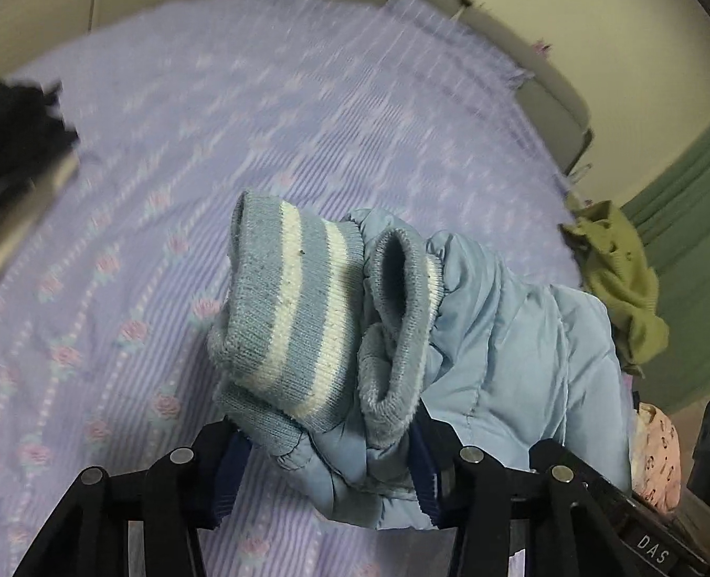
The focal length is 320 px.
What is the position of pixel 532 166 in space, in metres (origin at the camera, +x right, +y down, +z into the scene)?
(0.665, -0.460, 1.005)

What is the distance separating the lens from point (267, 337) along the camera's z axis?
3.10 inches

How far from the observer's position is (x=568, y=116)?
122.4 cm

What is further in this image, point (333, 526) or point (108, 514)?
point (333, 526)

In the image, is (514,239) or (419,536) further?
(514,239)

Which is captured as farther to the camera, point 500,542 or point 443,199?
point 443,199

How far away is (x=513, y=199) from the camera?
645 mm

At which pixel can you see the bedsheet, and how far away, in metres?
(277, 113), 0.409 metres

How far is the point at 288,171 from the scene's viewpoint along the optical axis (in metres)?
0.355

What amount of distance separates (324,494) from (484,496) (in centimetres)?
6.7

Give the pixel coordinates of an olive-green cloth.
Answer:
(618,281)

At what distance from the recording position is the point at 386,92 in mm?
619

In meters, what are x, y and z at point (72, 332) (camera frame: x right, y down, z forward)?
(-0.225, 0.031, 0.183)

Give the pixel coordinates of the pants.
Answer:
[514,333]

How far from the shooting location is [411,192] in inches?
17.49

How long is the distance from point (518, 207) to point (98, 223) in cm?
73.6

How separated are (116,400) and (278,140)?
13.64 inches

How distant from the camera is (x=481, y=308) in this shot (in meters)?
0.141

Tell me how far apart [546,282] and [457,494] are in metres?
0.608

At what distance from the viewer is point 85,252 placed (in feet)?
0.702
